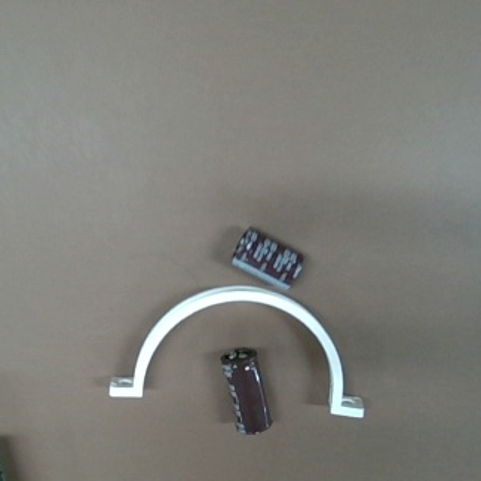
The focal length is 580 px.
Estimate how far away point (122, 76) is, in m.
0.414
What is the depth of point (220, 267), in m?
0.446
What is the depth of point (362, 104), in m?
0.418
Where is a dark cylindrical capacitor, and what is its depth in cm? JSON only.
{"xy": [248, 388], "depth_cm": 43.9}
